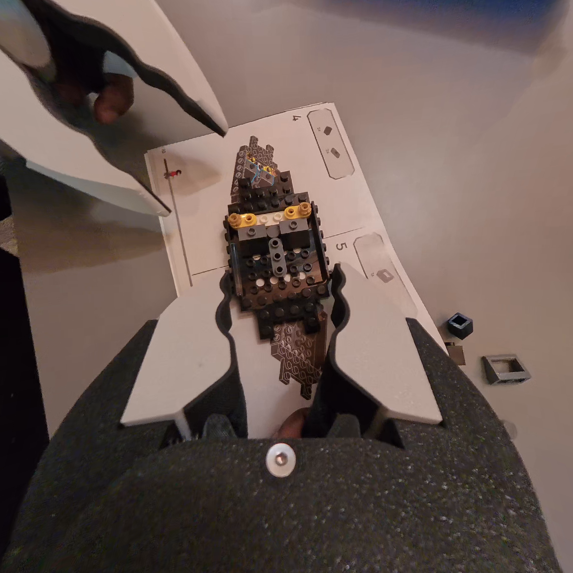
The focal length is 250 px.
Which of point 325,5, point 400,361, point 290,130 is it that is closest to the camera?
point 400,361

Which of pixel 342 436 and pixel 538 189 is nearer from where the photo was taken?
pixel 342 436

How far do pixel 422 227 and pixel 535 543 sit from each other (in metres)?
0.14

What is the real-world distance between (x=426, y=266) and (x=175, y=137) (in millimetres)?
181

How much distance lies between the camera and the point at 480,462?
0.05m

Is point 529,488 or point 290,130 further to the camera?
point 290,130

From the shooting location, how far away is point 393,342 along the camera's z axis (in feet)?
0.27

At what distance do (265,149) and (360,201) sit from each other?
0.236 feet

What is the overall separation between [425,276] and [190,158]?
0.17m

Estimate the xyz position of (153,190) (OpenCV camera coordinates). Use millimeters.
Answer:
(-86, -62, 160)

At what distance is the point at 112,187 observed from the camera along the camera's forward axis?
0.385 ft

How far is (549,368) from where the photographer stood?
0.431 ft

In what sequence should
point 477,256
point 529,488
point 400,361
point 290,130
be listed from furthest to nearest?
point 290,130 > point 477,256 > point 400,361 > point 529,488

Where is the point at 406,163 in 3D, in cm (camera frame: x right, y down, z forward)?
(7.7, -7.9, 16.2)

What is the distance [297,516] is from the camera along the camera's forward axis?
0.04 metres

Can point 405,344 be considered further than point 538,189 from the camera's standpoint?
No

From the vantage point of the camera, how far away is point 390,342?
81mm

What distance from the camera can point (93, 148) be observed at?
0.11 metres

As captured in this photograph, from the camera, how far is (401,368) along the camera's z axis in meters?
0.07

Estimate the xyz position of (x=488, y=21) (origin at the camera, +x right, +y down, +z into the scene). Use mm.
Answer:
(149, -195, 186)

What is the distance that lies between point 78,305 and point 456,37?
1.028ft

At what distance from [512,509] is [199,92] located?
177 millimetres

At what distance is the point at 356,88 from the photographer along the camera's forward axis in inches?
6.92
